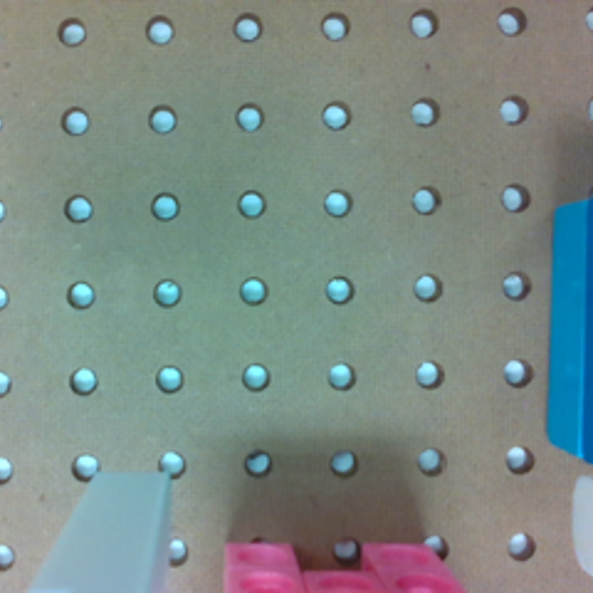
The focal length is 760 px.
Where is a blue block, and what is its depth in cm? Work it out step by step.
Position in the image: (579, 332)
Opposite edges: (574, 203), (574, 453)
Apparent size = 453 - 203 = 250 px
Actual size ~ 6.7 cm
Depth = focal length * actual size / apparent size = 760 * 6.7 / 250 = 20.4 cm
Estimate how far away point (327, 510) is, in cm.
22.2
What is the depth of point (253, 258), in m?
0.221
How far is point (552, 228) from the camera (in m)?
0.220
